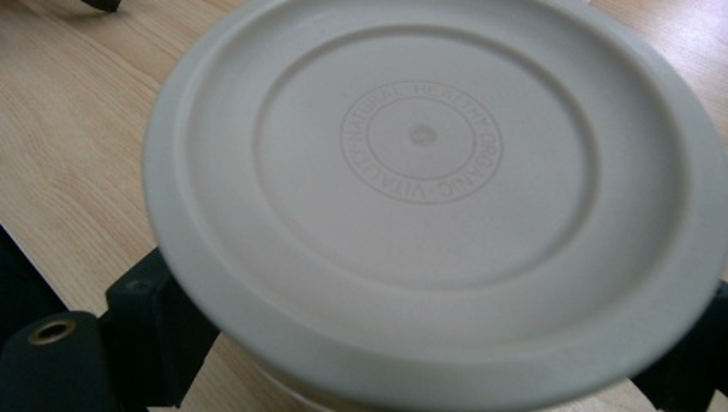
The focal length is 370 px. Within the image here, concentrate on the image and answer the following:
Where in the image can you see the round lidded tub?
(430, 198)

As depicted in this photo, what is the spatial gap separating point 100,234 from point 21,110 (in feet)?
0.305

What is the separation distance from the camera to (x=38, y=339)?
6.0cm

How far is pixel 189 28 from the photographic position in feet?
0.723

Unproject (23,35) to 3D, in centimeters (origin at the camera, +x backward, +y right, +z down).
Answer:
(-21.3, -19.5, -9.8)

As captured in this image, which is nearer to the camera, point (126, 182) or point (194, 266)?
point (194, 266)

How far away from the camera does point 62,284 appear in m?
0.136

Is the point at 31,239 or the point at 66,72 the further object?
the point at 66,72

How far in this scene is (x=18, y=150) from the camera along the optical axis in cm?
16.8

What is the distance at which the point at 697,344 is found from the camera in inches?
2.55

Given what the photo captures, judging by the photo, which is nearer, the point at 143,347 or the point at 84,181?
the point at 143,347

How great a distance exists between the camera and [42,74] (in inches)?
7.71

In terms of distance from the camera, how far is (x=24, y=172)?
162 millimetres

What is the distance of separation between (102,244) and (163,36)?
135mm

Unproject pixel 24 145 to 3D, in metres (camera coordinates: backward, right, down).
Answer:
(-0.170, -0.155, -0.028)

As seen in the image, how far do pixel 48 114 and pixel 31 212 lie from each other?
0.192 ft

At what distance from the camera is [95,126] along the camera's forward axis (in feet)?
0.582

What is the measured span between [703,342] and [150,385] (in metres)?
0.100
